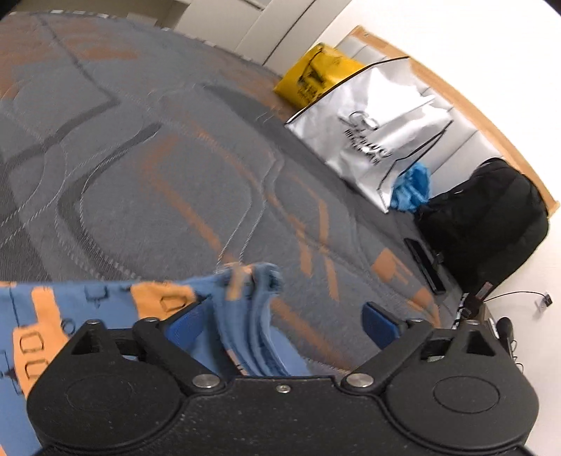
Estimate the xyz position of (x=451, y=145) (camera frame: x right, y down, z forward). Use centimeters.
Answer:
(73.3, -42.8, 92.8)

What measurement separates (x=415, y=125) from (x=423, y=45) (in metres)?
1.121

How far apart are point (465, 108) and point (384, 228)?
0.930 m

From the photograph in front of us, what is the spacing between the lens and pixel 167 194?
0.246 m

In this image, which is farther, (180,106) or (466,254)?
(466,254)

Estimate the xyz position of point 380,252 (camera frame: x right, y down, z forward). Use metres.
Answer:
(0.181, 0.017, 0.474)

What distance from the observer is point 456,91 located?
3.048 ft

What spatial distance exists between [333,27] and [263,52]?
60.3 cm

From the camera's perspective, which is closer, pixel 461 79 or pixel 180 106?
pixel 180 106

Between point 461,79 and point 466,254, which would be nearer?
point 466,254

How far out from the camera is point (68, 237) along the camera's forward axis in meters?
0.150

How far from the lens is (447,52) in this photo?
956 mm

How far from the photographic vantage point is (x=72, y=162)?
7.40 inches

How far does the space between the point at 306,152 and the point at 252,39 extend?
4.848 feet

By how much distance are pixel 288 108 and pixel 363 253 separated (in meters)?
0.599

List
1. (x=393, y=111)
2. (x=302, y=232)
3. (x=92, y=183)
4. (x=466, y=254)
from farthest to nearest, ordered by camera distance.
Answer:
1. (x=466, y=254)
2. (x=393, y=111)
3. (x=302, y=232)
4. (x=92, y=183)

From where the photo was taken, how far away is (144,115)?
308 millimetres

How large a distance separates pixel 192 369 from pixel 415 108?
63.9 cm

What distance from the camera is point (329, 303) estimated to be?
11.40 inches

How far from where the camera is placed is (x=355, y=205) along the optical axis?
0.543 metres

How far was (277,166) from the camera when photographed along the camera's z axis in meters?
0.444

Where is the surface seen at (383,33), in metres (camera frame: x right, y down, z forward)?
(0.629, -1.326, 1.180)

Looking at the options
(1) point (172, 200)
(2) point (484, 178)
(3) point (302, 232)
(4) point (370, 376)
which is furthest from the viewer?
(2) point (484, 178)
